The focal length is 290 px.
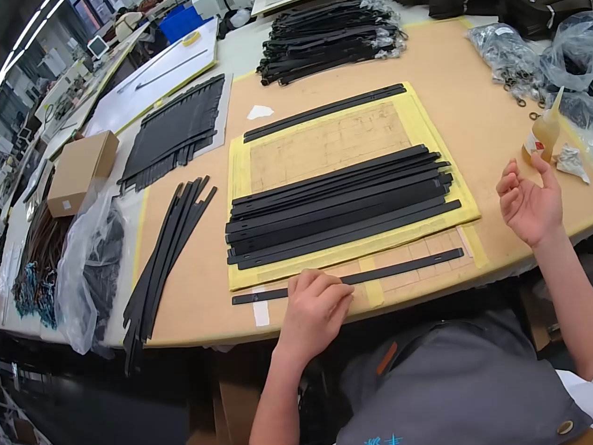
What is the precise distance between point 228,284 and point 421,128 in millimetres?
492

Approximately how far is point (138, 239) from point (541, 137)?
93.9cm

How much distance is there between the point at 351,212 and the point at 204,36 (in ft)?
3.97

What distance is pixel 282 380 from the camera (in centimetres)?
35.5

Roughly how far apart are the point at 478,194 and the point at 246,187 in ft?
1.52

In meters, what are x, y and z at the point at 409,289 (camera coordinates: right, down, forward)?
(0.169, 0.105, 0.409)

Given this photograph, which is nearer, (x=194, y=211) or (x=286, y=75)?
(x=194, y=211)

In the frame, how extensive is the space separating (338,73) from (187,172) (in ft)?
1.59

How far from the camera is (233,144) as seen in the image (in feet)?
2.30

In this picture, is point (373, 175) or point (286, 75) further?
point (286, 75)

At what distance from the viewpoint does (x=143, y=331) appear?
549mm

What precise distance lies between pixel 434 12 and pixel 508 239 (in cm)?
80.3

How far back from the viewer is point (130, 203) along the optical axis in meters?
0.78

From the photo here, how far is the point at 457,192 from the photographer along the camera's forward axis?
435 mm

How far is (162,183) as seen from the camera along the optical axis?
750 mm

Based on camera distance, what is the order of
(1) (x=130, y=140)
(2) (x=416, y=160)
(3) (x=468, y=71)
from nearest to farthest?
(2) (x=416, y=160), (3) (x=468, y=71), (1) (x=130, y=140)

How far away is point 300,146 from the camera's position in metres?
0.61

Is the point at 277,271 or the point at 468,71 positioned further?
the point at 468,71

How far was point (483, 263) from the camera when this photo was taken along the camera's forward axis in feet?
1.23

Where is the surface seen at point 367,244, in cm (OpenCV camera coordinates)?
(11.6, 3.7, 46.4)

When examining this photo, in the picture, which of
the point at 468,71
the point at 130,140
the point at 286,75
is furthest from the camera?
the point at 130,140

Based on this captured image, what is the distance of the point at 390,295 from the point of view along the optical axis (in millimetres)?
417

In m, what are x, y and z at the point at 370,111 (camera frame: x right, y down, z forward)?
(0.159, -0.247, 0.591)
